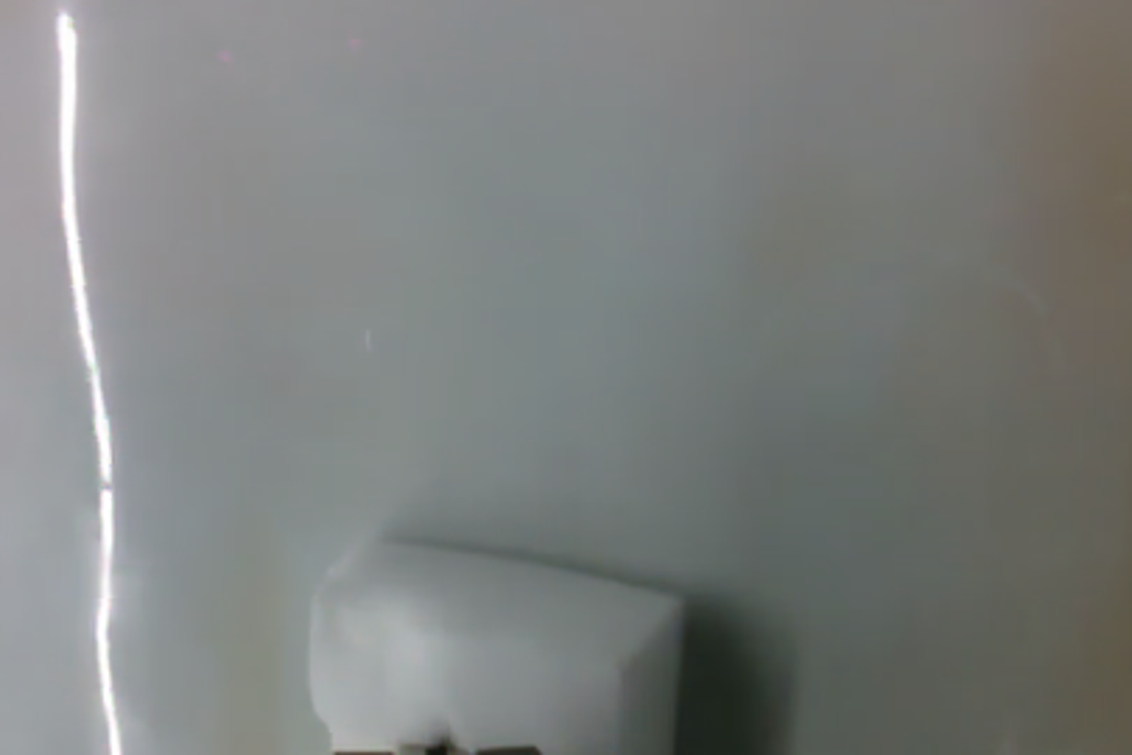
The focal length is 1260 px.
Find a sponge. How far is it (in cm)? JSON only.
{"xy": [482, 652], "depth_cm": 23.3}
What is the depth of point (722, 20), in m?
0.227
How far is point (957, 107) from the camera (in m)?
0.217
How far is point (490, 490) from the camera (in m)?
0.255
